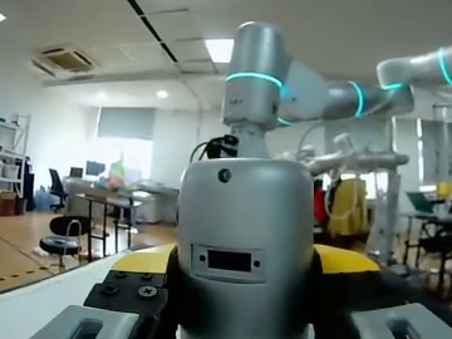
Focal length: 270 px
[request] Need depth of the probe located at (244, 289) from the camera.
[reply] 0.08 meters
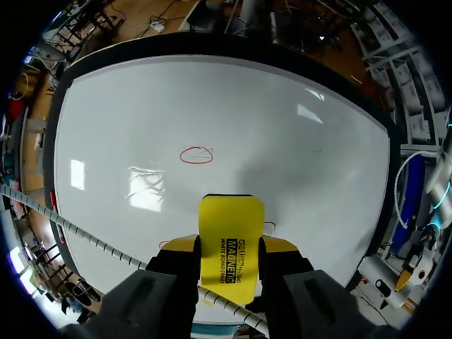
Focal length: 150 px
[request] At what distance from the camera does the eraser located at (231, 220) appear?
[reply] 0.10 meters
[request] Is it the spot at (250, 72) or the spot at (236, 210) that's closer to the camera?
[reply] the spot at (236, 210)
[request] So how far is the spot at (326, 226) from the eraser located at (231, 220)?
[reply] 0.24 meters
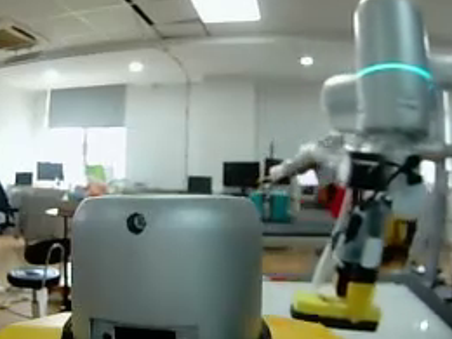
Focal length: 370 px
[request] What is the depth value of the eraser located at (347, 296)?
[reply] 0.38 meters
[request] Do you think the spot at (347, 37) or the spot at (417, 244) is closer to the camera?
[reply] the spot at (417, 244)
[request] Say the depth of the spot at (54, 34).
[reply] 3.74 meters
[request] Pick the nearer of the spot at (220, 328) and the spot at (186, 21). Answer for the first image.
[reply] the spot at (220, 328)
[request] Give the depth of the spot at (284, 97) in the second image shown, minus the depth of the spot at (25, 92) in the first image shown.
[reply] -3.68 meters
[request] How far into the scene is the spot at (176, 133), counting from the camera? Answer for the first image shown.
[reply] 5.14 meters
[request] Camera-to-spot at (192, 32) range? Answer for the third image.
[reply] 3.97 meters
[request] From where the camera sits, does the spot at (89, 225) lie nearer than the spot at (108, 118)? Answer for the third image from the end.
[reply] yes
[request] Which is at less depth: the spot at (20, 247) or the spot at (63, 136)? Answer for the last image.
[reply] the spot at (20, 247)
